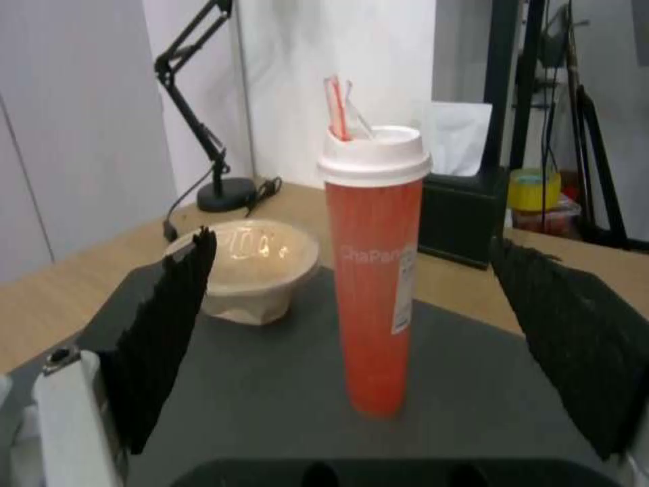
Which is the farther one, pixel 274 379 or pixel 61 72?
pixel 61 72

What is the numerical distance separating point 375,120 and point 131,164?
2.749 ft

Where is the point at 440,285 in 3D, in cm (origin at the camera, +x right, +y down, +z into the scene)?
(16.6, 4.7, 47.0)

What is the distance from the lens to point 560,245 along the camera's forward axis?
54.0cm

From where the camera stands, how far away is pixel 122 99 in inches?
40.84

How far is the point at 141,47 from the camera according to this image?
1.064 m

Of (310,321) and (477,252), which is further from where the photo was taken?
(477,252)

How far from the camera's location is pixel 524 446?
0.271m

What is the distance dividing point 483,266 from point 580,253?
0.165m

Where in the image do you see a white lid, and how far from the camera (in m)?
[376,164], 0.228 m

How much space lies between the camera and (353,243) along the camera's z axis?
250mm

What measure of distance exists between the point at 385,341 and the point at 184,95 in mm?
996

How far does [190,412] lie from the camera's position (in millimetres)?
323

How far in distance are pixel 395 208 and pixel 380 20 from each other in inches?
21.00

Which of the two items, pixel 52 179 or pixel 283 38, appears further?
pixel 52 179

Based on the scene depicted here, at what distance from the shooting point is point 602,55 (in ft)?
6.601

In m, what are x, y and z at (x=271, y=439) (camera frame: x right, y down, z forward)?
(-0.048, 0.134, 0.295)

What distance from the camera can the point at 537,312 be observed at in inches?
3.91

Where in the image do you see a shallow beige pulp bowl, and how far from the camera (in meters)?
(253, 266), 0.469 meters
